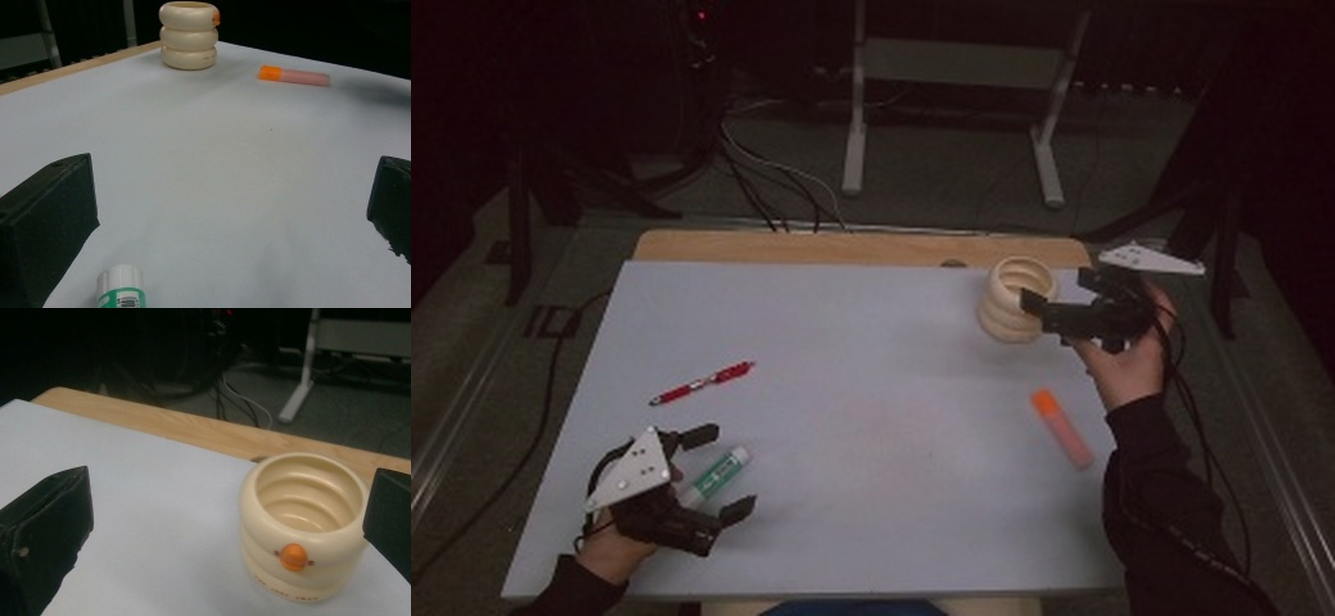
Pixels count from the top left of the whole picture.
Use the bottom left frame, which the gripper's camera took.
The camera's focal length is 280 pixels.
Operator: Say how far the spot at pixel (181, 406) is from the spot at pixel (395, 351). (Unit: cm) Just the number.
Robot: 112.3
Operator: Of the two, the spot at pixel (261, 540) and the spot at pixel (395, 351), which one is farther back?
Robot: spot at pixel (395, 351)
Operator: what is distance between the spot at pixel (334, 348) and the spot at pixel (370, 483)
(Unit: cm) Just the number.
Robot: 136.8
Operator: What's the distance from my viewpoint to the spot at pixel (334, 569), in cm? Just the number.
Robot: 19.8
